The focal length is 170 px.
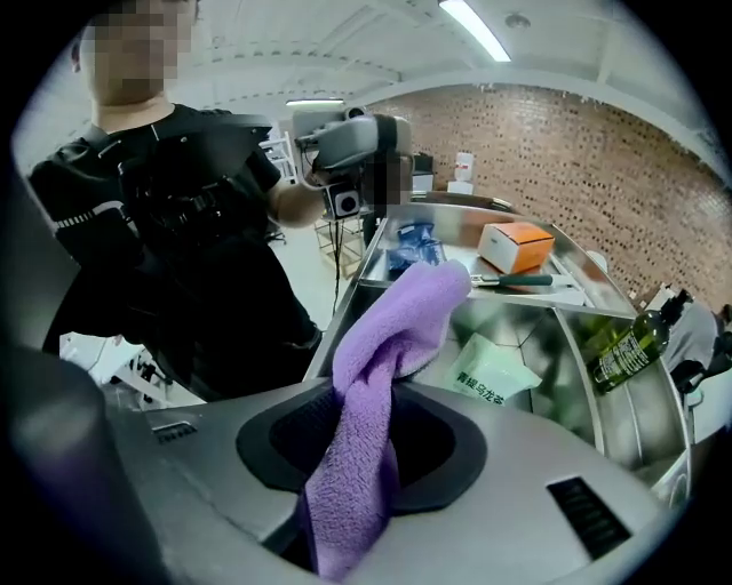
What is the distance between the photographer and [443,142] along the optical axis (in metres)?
2.89

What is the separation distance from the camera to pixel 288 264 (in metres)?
3.32

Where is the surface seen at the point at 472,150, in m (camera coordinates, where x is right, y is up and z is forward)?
(2.278, 2.863, 2.536)

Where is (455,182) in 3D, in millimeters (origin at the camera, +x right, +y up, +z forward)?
(1990, 2281, 2980)

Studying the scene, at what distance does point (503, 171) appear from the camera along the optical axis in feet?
7.62

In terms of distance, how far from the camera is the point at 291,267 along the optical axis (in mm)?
3245

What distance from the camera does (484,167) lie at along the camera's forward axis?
2561 mm

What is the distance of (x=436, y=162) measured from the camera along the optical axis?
3.29 meters

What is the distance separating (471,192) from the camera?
292.8cm

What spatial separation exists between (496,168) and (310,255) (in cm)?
418.8

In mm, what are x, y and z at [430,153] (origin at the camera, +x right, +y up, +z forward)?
(1649, 3244, 3256)

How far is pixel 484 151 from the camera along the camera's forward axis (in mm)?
2380

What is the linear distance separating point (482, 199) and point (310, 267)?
9.904ft

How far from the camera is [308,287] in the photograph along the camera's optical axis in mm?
2869
